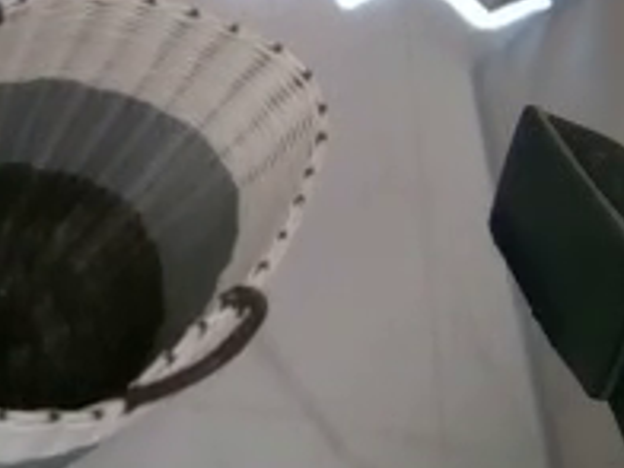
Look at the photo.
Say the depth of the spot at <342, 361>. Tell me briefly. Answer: From where the picture was taken, the spot at <342, 361> is about 136.3 centimeters away.
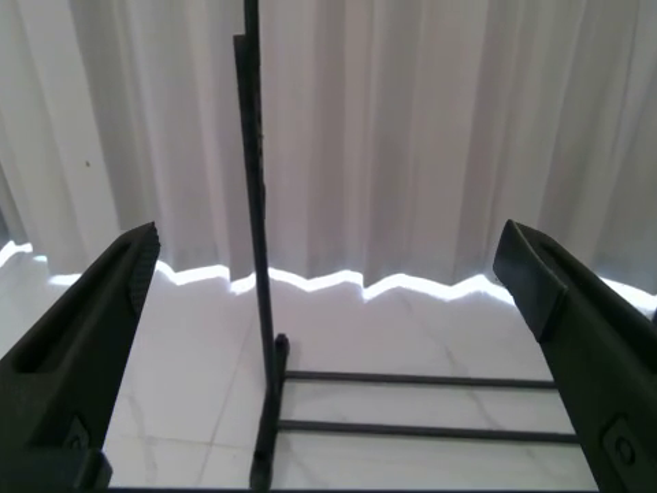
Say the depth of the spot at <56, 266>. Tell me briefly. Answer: From where the picture was taken, the spot at <56, 266> is about 138.2 centimeters away.
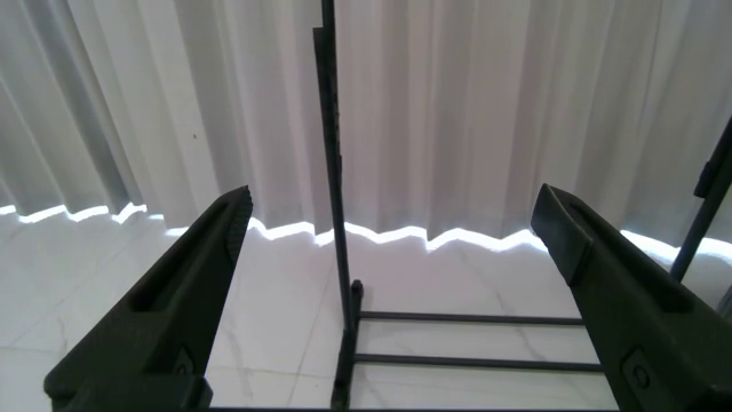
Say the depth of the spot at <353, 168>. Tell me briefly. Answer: From where the picture was taken, the spot at <353, 168> is about 131.5 centimeters away.
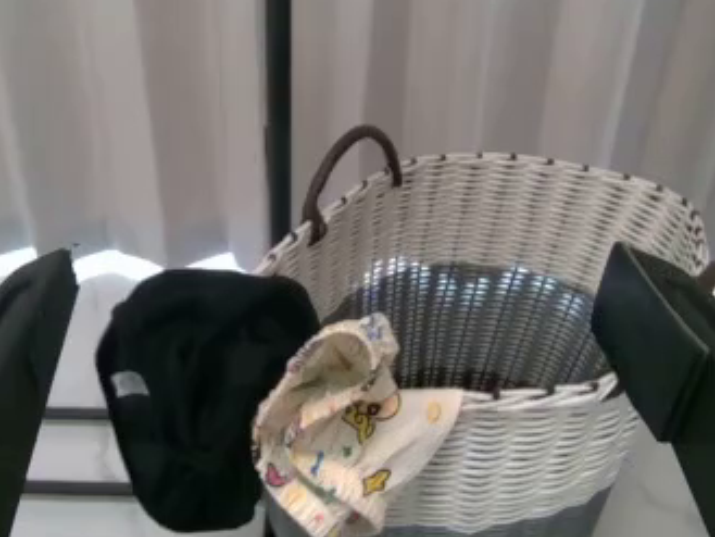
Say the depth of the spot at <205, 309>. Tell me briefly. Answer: From where the picture was taken, the spot at <205, 309> is about 47.3 centimeters away.
